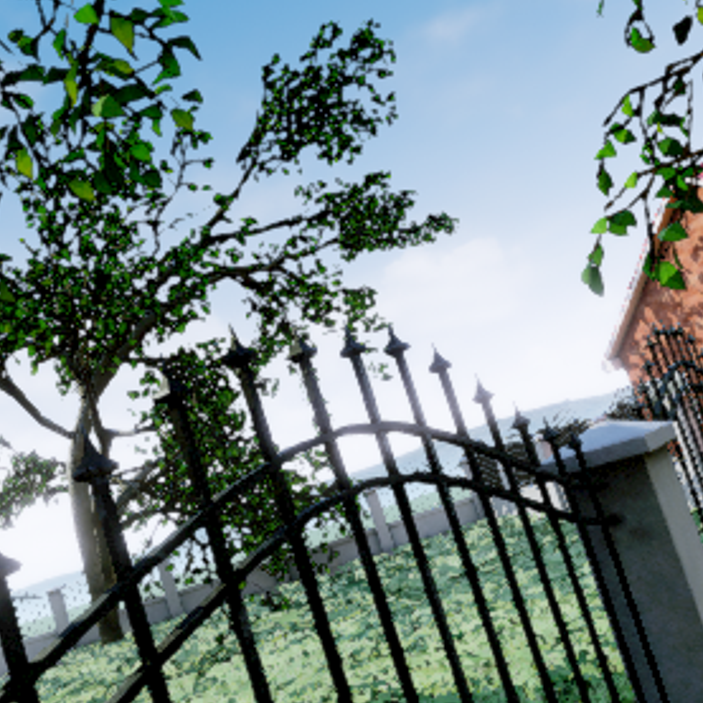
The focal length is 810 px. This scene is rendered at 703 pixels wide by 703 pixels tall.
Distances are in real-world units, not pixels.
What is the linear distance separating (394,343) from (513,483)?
664 mm

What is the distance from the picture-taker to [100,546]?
24.4 meters

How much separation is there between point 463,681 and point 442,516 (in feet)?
89.3

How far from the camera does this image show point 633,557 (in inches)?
126

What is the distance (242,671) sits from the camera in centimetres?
1368

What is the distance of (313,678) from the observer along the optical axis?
1110cm

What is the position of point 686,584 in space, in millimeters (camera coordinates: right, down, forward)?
(1266, 900, 3092)

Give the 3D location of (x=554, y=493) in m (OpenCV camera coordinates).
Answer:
(5.53, 3.99, 22.39)

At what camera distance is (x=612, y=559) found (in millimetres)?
3069

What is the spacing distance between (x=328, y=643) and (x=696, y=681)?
212 centimetres

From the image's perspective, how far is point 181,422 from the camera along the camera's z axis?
1.50m

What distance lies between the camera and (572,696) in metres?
7.13

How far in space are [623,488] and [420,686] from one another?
276 inches

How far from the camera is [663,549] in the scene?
123 inches

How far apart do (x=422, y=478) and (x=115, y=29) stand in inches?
84.2

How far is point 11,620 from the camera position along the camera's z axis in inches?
42.9

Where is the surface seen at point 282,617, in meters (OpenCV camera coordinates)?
(-1.74, 6.67, 19.61)
